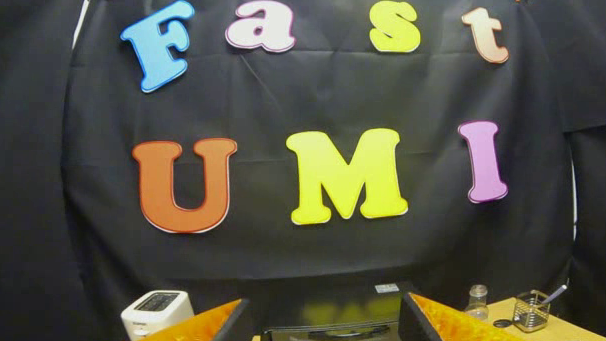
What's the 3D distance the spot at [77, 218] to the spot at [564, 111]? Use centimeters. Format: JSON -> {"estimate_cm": 166.1}
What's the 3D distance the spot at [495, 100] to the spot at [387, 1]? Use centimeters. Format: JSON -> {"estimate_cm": 55.7}
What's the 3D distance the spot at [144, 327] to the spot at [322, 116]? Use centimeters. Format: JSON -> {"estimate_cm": 77.1}
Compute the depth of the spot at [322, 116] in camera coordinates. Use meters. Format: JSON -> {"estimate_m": 0.915}
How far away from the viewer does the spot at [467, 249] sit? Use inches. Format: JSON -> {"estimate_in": 33.1}
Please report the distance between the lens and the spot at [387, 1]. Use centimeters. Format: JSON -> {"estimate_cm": 98.0}
